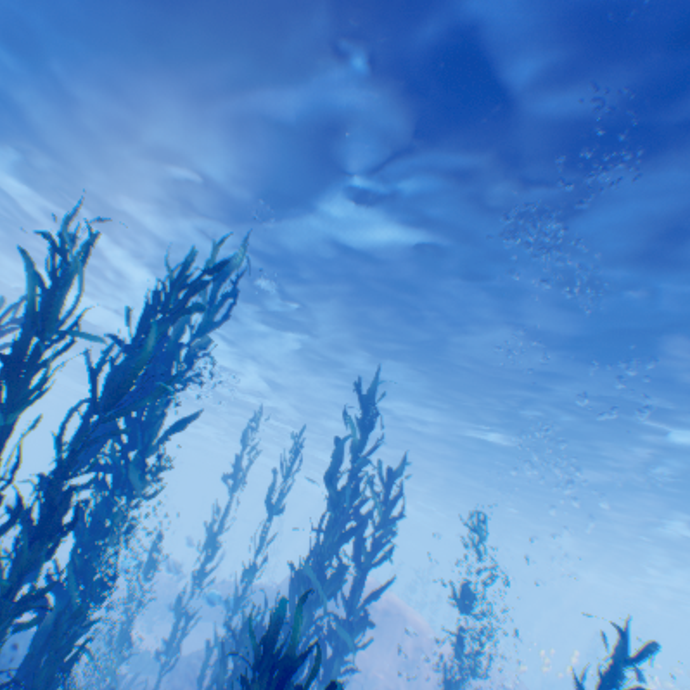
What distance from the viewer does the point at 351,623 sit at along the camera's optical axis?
30.7 ft

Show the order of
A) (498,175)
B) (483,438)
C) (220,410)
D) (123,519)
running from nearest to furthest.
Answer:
(123,519), (498,175), (483,438), (220,410)

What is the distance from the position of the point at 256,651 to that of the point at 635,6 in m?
8.29

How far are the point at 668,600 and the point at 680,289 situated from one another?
177 feet

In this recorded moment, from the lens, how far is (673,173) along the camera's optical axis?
906 centimetres

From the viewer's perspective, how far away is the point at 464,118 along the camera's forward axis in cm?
928

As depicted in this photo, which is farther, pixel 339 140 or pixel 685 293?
pixel 685 293

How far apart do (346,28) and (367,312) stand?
9081 millimetres

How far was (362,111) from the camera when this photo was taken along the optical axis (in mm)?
9778

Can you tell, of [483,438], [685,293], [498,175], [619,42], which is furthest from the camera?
[483,438]

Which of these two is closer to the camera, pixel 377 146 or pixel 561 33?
pixel 561 33

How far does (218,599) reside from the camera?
1342 centimetres

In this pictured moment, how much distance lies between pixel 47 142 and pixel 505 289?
11763 mm

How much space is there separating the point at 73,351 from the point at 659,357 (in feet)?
114

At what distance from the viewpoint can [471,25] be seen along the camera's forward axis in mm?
7866

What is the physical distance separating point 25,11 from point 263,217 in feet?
19.6

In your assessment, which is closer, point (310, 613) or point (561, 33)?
point (561, 33)

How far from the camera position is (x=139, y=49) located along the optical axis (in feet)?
32.8

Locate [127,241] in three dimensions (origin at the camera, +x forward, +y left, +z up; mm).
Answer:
(17535, 7020, 3263)

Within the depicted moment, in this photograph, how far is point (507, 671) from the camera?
22.0 m

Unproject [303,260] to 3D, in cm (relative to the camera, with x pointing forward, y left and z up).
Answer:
(1509, 118, 223)

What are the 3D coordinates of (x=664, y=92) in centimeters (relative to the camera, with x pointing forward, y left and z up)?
(794, -418, 329)

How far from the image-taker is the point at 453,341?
54.9 feet
